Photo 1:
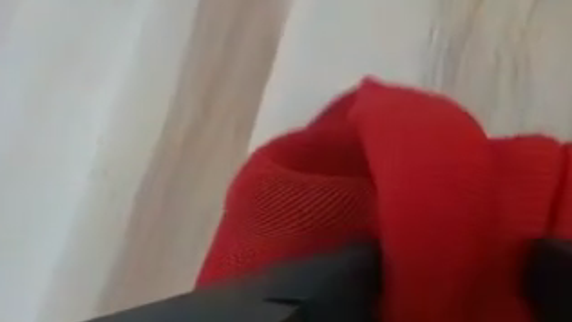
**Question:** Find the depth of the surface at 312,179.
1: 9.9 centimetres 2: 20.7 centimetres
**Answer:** 1

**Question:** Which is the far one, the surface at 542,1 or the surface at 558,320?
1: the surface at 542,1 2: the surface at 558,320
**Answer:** 1

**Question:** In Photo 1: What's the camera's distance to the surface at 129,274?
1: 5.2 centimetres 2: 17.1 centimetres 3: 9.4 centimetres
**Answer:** 2

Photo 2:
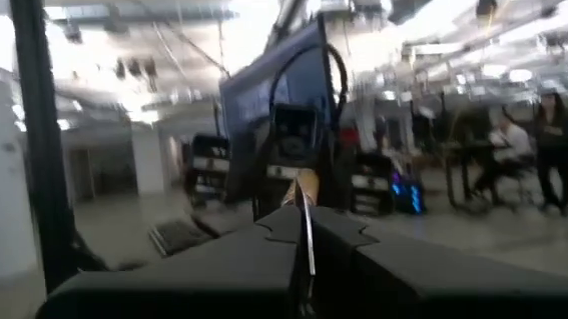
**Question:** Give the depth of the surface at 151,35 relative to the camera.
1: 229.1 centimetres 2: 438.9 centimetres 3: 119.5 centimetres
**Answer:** 2

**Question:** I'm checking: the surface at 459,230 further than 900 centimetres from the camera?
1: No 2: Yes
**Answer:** 1

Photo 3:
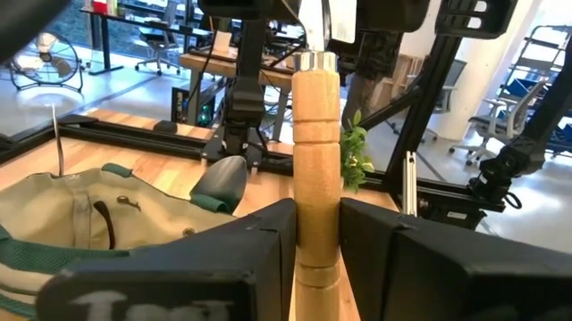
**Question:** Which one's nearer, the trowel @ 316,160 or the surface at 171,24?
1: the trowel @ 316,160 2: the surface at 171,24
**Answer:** 1

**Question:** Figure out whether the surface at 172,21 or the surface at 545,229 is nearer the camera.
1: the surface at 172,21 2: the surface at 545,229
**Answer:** 2

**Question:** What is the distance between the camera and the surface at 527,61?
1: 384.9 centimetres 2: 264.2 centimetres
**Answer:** 1

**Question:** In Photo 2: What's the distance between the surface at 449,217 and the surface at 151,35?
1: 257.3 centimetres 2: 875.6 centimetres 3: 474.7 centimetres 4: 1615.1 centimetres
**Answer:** 3

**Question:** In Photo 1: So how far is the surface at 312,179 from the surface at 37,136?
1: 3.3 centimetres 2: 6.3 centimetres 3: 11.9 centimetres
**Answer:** 3

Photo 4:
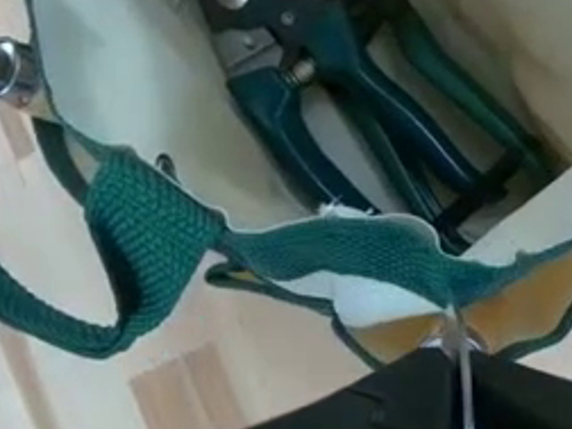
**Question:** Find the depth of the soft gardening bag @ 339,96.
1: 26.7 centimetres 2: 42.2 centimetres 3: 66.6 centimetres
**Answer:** 1

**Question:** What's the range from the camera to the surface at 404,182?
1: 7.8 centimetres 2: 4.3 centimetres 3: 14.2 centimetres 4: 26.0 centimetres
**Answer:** 4

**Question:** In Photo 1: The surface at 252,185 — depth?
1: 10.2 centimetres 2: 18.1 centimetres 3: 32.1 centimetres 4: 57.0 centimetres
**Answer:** 1

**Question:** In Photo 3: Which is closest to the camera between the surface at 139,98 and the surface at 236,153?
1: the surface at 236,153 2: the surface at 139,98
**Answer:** 1

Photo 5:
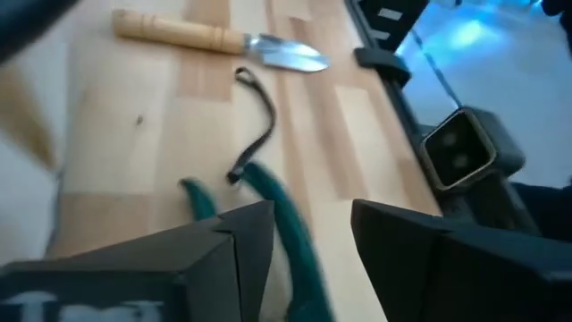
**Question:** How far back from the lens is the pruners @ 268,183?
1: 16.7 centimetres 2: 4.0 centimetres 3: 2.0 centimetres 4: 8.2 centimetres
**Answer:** 1

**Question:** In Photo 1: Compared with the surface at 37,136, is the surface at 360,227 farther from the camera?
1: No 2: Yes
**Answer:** 1

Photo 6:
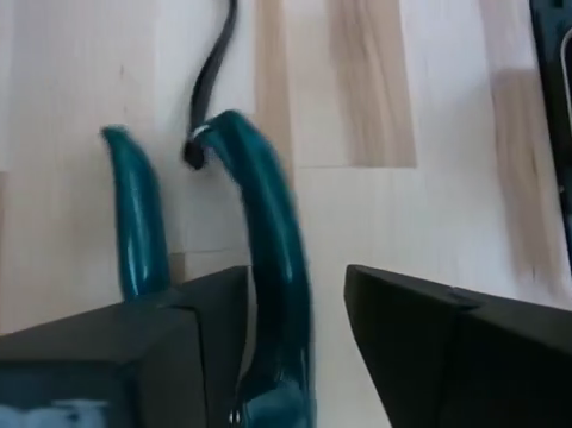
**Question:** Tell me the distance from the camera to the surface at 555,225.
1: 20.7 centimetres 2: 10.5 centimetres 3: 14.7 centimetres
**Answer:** 3

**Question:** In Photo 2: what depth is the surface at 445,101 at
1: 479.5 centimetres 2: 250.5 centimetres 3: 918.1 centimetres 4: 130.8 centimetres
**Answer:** 1

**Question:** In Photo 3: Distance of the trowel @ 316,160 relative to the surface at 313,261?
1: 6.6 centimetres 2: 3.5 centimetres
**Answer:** 2

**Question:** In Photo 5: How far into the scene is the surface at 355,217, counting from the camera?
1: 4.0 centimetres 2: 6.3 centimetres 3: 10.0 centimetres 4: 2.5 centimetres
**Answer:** 3

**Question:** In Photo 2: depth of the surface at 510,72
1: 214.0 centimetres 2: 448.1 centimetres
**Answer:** 2

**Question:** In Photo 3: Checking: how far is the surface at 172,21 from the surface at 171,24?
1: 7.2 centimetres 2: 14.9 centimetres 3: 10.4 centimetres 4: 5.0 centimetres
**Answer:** 1

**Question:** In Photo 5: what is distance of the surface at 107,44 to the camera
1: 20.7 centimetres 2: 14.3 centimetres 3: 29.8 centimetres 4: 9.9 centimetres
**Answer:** 1

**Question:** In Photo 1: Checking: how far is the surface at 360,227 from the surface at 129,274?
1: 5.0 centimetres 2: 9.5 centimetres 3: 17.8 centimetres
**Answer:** 2

